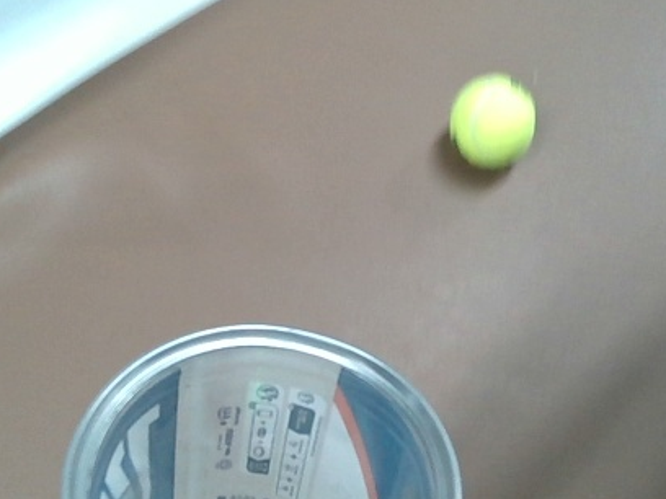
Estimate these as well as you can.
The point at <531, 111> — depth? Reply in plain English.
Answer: 20.2 inches from the camera.
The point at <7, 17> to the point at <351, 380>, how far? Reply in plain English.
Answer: Looks like 23.6 inches.
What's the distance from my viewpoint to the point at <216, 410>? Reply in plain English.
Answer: It's roughly 6.1 inches from the lens.
